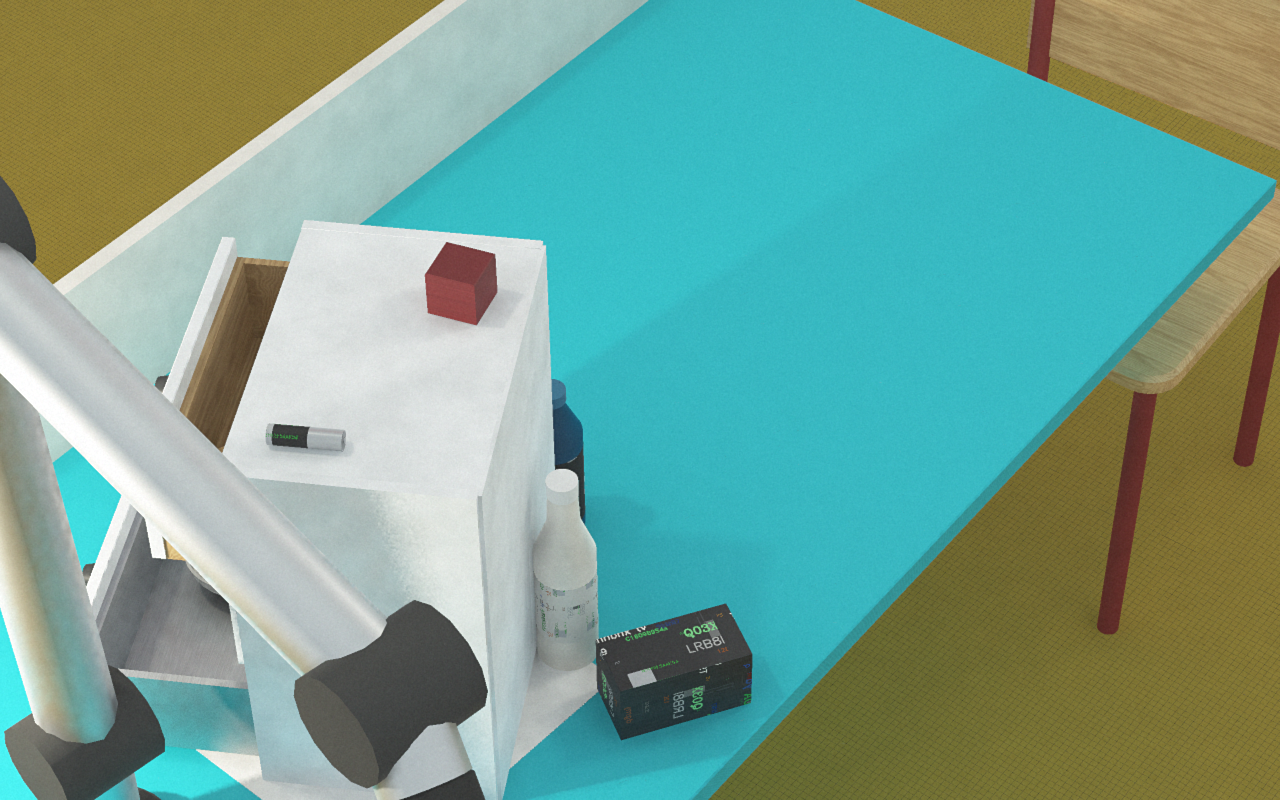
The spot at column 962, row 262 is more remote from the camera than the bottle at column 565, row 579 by 52 centimetres.
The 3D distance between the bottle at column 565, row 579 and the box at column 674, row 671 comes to 13 centimetres.
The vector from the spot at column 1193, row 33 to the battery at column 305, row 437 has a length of 159 centimetres.
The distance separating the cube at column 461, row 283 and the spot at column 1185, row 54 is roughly 142 centimetres.
